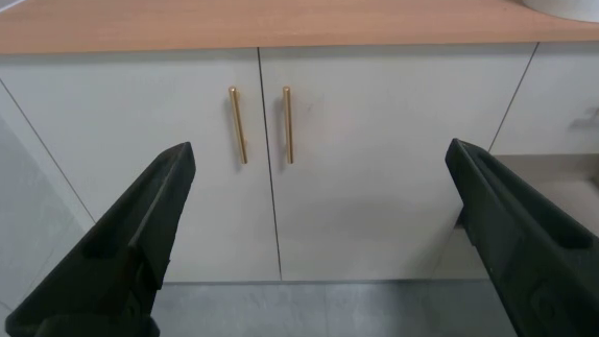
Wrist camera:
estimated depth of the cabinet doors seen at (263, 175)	54 centimeters
